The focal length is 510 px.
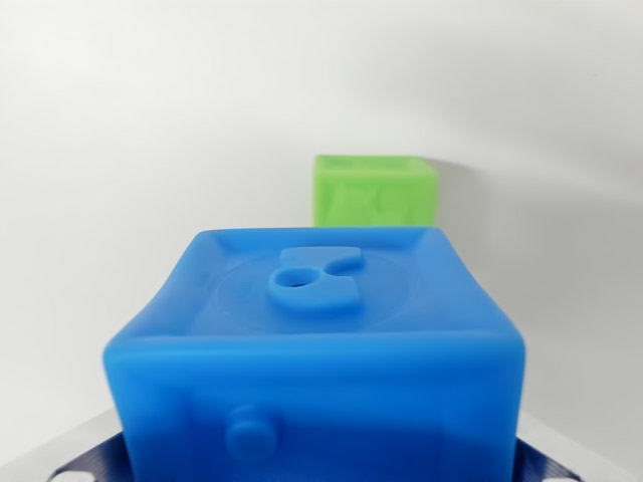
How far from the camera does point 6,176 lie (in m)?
0.265

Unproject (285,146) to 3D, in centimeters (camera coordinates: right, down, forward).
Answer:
(-2.2, -5.0, 26.1)

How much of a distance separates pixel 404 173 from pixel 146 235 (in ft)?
0.474

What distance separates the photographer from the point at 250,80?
25.2 cm

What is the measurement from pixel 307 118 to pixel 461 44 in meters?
0.083

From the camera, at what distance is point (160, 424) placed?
0.075 m

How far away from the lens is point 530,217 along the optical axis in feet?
0.893

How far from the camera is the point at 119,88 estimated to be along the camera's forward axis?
253 mm

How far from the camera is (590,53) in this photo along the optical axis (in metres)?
0.250

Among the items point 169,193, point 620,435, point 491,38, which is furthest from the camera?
point 620,435

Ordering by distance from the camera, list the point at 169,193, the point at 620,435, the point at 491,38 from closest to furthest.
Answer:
the point at 491,38, the point at 169,193, the point at 620,435

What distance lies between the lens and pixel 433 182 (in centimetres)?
21.6

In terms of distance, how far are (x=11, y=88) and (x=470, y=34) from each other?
226mm

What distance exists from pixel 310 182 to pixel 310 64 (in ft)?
0.190

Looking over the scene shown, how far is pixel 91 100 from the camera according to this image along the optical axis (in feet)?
0.835

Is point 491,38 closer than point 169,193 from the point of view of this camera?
Yes

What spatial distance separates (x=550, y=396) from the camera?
302 mm

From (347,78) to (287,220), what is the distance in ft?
0.257

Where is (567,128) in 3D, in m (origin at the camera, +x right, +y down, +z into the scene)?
(0.120, -0.058, 0.259)

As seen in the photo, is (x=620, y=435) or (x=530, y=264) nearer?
(x=530, y=264)

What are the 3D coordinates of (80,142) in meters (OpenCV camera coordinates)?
(-0.126, -0.051, 0.260)

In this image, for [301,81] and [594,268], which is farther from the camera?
[594,268]

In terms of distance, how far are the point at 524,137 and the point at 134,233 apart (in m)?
0.210
